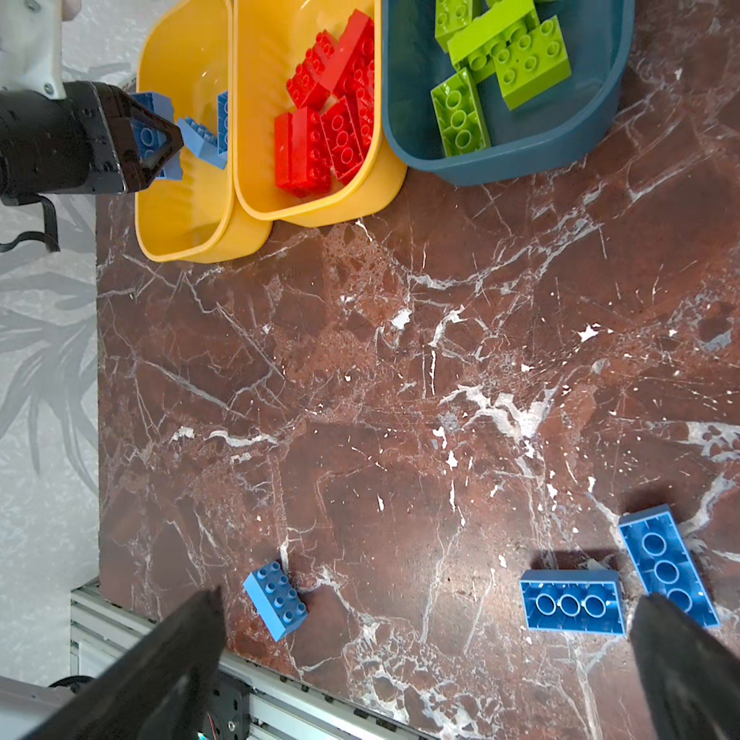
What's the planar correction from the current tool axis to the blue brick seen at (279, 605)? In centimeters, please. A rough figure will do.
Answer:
left by 14 cm and down by 28 cm
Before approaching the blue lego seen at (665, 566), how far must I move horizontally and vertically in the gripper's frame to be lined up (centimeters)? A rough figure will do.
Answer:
right by 15 cm and down by 13 cm
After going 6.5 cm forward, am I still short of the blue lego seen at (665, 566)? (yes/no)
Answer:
yes
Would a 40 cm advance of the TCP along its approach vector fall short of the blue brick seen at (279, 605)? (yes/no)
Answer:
no
